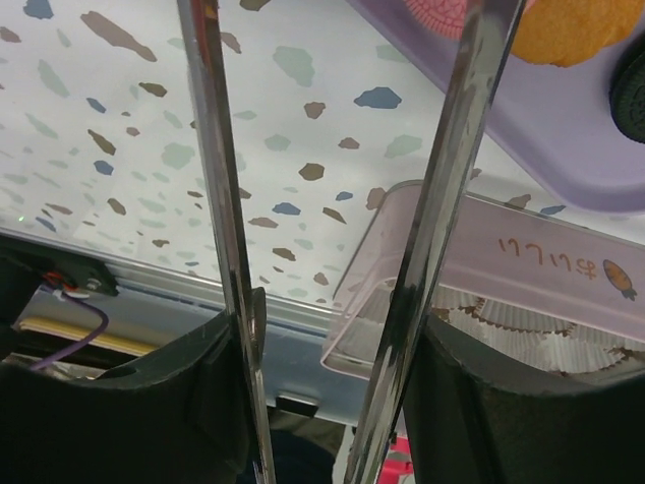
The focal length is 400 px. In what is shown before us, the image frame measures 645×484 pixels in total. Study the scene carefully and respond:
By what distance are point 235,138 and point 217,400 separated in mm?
158

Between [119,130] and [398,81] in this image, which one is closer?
[398,81]

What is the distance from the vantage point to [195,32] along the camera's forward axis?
0.067m

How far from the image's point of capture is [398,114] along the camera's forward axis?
17.5 centimetres

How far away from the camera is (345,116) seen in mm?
182

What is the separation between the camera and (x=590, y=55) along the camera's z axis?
11.3 centimetres

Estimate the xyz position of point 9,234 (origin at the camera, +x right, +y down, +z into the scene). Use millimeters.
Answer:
(-296, -7, 381)

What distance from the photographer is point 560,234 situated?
0.203 meters

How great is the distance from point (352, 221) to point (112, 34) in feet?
0.500

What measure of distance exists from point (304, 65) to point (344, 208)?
3.69 inches

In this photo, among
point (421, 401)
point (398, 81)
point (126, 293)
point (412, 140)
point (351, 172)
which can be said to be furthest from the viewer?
point (126, 293)

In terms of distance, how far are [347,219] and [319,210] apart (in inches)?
0.69

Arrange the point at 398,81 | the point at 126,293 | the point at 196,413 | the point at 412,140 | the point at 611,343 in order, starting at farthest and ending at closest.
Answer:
the point at 126,293 → the point at 611,343 → the point at 412,140 → the point at 398,81 → the point at 196,413

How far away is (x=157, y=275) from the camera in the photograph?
390 mm

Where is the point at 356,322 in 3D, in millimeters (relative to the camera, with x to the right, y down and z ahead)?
(29, 70, 344)

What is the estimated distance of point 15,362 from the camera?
0.622m

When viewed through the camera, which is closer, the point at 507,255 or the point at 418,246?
the point at 418,246

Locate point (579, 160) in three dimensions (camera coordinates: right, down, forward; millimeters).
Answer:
(111, -35, 169)

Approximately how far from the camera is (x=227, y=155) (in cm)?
7.9

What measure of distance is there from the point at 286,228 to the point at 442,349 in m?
0.195

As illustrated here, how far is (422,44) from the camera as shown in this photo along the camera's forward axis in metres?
0.140

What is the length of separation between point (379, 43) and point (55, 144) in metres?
0.212

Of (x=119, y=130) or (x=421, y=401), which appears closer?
(x=421, y=401)
